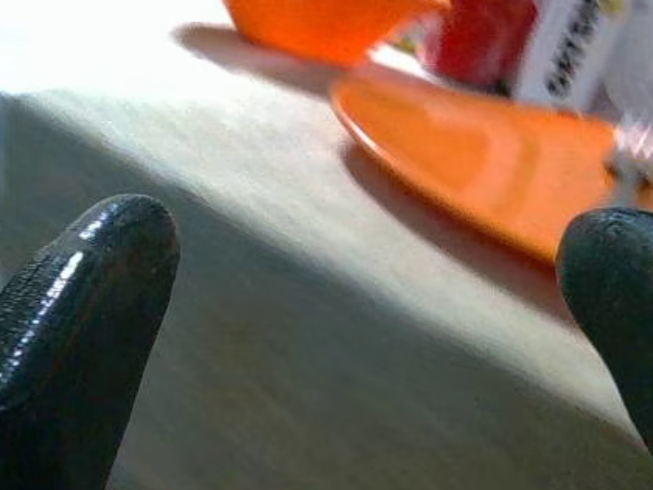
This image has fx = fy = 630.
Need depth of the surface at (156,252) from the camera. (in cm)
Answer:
Approx. 9.4 cm.
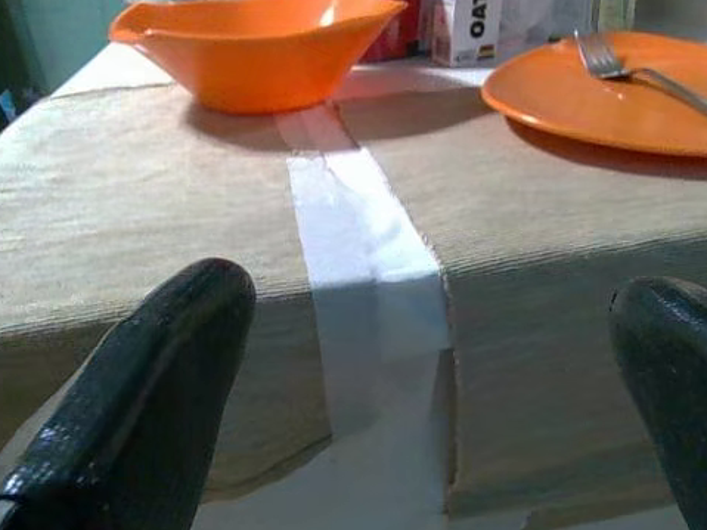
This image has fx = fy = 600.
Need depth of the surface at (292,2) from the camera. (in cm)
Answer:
Approx. 47.9 cm.
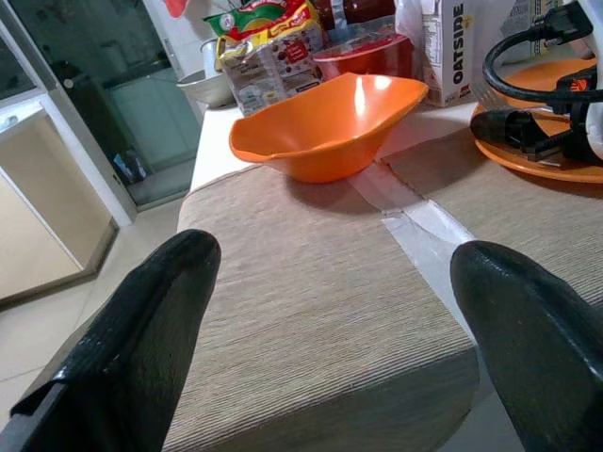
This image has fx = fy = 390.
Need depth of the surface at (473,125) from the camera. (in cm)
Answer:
Approx. 33.8 cm.
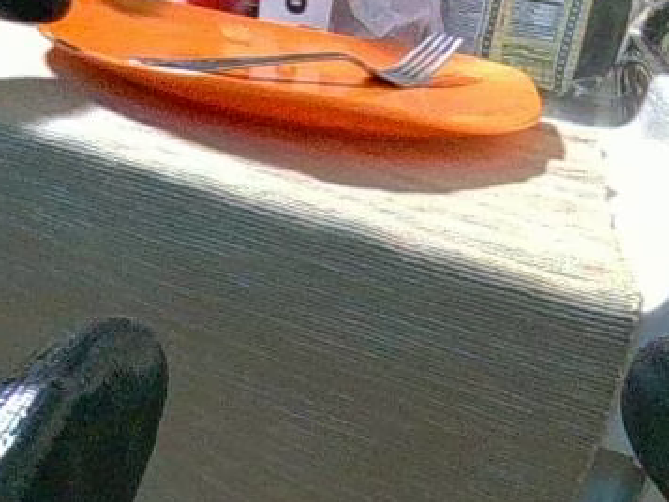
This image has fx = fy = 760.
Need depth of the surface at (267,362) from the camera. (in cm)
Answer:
Approx. 21.2 cm.
